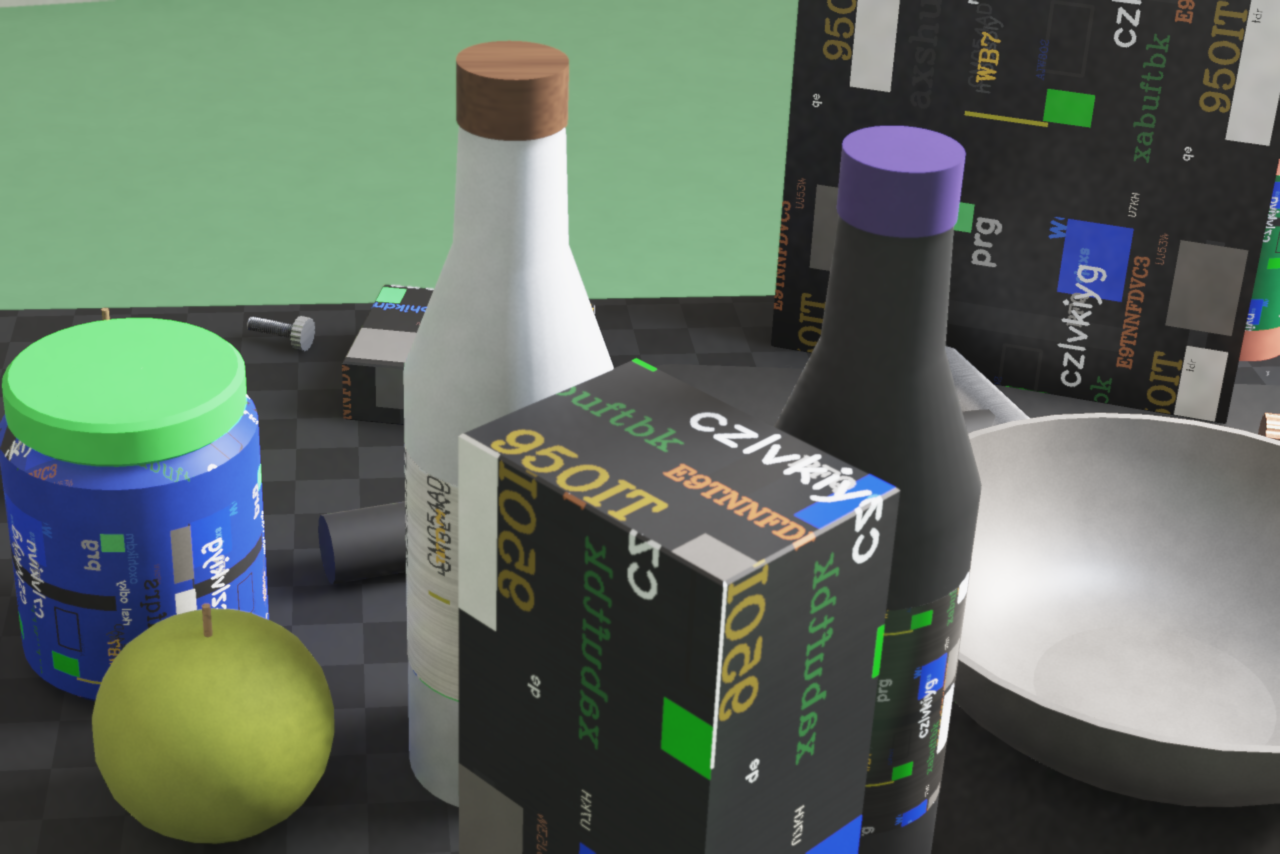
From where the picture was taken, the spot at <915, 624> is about 0.56m away.
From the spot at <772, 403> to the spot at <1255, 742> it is 0.27m.
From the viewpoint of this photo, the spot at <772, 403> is 0.89m away.
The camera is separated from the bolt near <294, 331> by 0.91m.
